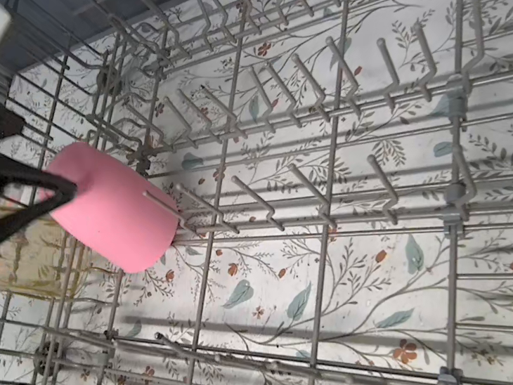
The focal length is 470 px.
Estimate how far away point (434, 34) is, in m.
0.387
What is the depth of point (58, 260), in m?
0.453
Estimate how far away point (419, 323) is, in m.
0.328
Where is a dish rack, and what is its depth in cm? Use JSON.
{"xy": [206, 65], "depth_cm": 54.2}
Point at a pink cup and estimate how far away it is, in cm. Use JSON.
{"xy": [118, 220], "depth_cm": 38.9}
